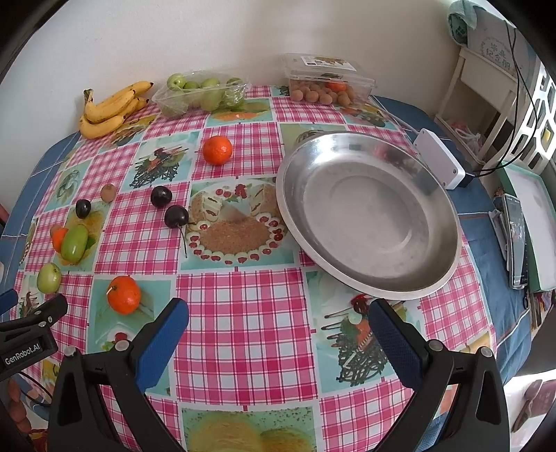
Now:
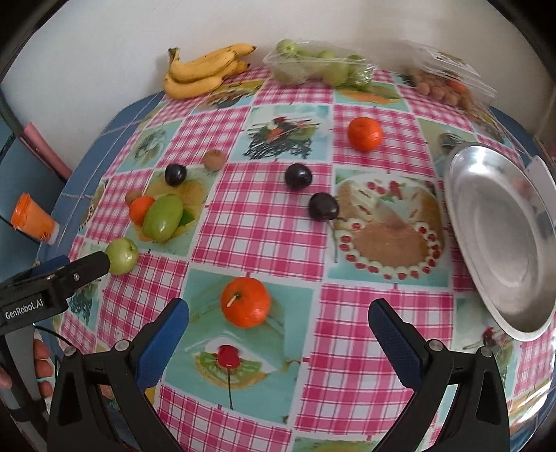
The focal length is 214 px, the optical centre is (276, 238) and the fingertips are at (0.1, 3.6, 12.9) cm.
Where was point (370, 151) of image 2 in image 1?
[223, 163]
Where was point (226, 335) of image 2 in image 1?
[118, 325]
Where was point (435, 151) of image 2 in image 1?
[291, 149]
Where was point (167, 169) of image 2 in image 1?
[77, 204]
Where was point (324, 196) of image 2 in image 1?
[175, 207]
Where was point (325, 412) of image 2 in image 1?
[196, 382]
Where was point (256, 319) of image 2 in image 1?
[129, 305]
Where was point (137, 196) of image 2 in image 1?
[57, 229]
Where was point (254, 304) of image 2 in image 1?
[124, 292]
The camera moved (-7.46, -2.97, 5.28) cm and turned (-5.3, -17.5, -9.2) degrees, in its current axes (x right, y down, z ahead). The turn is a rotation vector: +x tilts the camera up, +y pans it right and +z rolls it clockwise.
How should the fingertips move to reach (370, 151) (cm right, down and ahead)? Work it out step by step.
In image 1: (223, 163)
Lens distortion: too large to triangulate
Estimated depth ≈ 20.1 cm
Right of the camera ≈ 10.1 cm
Down from the camera ≈ -9.5 cm
Offset = (right, down, depth) − fingertips = (10.1, -9.5, 20.1) − (0.1, 3.6, 12.9) = (10.0, -13.1, 7.2) cm
Is that point where the fingertips would close? no
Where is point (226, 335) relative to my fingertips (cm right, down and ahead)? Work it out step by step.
In image 1: (118, 325)
Lens distortion: too large to triangulate
Estimated depth ≈ 15.6 cm
Right of the camera ≈ -4.1 cm
Down from the camera ≈ 7.8 cm
Offset = (right, down, depth) − fingertips = (-4.1, 7.8, 15.6) − (0.1, 3.6, 12.9) = (-4.2, 4.2, 2.7) cm
Is that point where the fingertips would close? no
